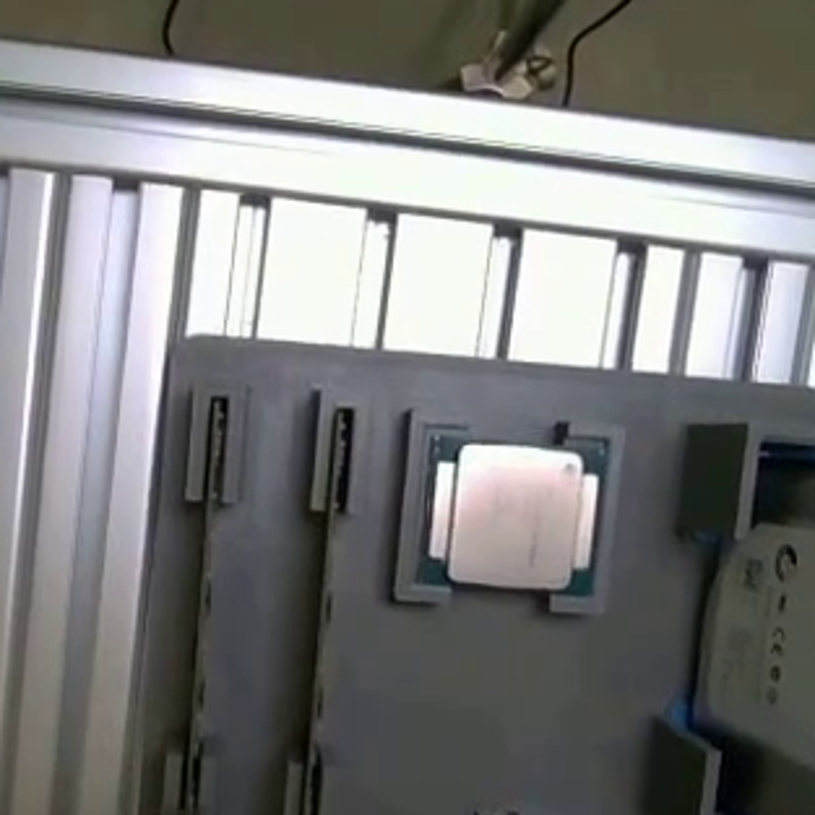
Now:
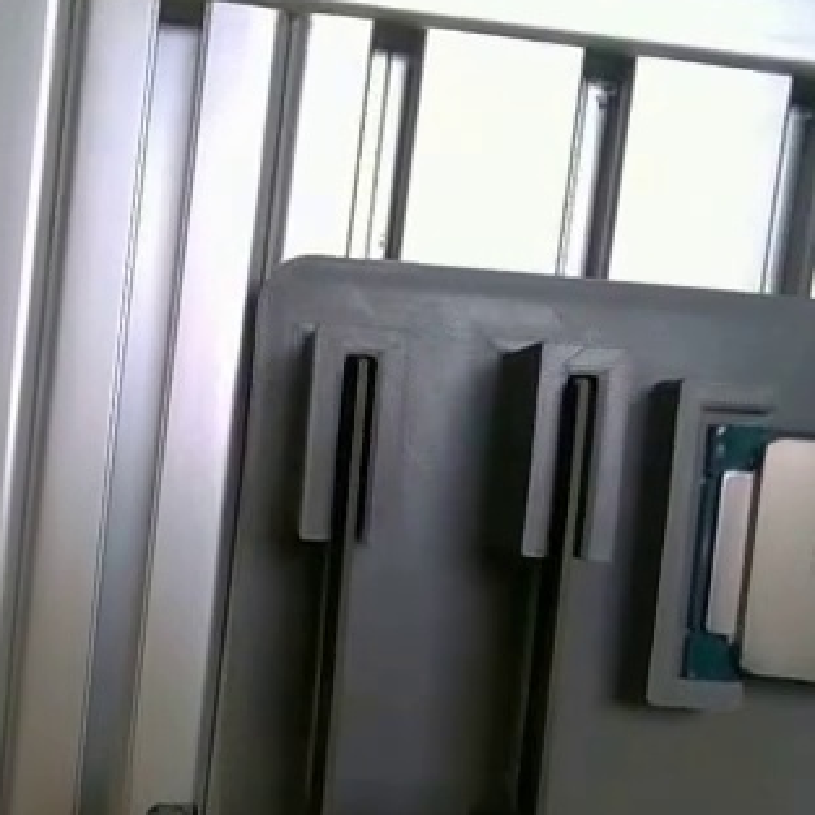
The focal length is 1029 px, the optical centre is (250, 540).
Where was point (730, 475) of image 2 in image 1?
[441, 465]
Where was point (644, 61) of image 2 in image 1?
[402, 216]
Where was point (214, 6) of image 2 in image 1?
[145, 185]
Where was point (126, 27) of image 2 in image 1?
[92, 198]
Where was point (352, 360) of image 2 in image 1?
[214, 399]
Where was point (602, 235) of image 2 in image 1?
[379, 320]
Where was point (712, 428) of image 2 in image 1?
[432, 437]
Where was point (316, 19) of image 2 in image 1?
[205, 193]
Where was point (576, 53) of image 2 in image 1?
[361, 211]
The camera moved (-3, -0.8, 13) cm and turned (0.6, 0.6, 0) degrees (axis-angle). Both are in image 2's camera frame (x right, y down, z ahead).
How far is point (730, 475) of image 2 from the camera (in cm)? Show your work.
In image 1: (441, 465)
Lens distortion: small
With the camera's turn undone = (441, 465) rotated by (-0.6, -0.6, 0) degrees = (430, 476)
Shift in x = 430 - 730 = -300 px
Pixels from centre = 430 - 250 = 180 px
Depth = (focal length * move right - pixels from centre * move ahead) / shift = (1029 * (-3) - 180 * 13) / (-300) = (-3087 - 2340) / (-300) = -5427 / (-300) = 18.1 cm
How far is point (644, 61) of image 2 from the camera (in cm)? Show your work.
In image 1: (402, 216)
Lens distortion: small
With the camera's turn undone = (402, 216) rotated by (-0.6, -0.6, 0) degrees = (391, 228)
Shift in x = 391 - 644 = -253 px
Pixels from centre = 391 - 250 = 141 px
Depth = (focal length * move right - pixels from centre * move ahead) / shift = (1029 * (-3) - 141 * 13) / (-253) = (-3087 - 1833) / (-253) = -4920 / (-253) = 19.4 cm
